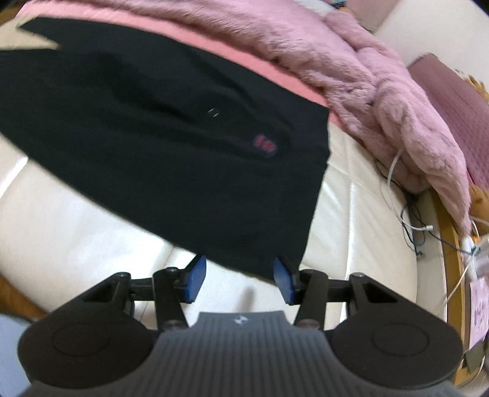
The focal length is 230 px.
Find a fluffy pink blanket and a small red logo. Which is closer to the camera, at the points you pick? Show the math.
Fluffy pink blanket: pixel (365, 83), depth ~ 40.2 cm
Small red logo: pixel (262, 142), depth ~ 27.8 cm
Depths: 27.8 < 40.2
Closer: small red logo
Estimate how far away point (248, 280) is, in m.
0.22
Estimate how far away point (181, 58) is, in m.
0.29
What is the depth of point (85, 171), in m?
0.18
